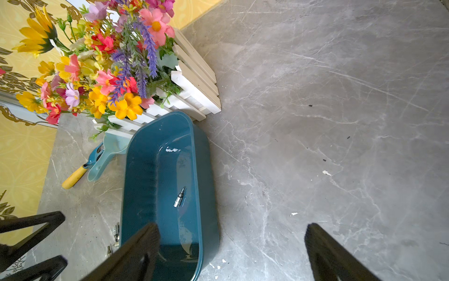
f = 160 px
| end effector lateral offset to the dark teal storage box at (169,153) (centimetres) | left 13.5 |
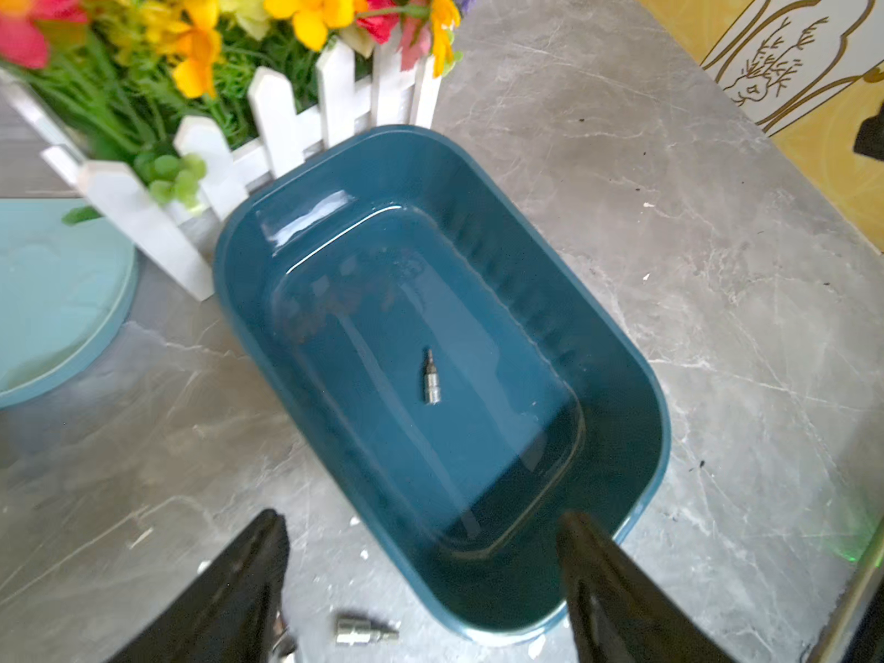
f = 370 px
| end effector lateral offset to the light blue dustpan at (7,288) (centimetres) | left 24.8 |
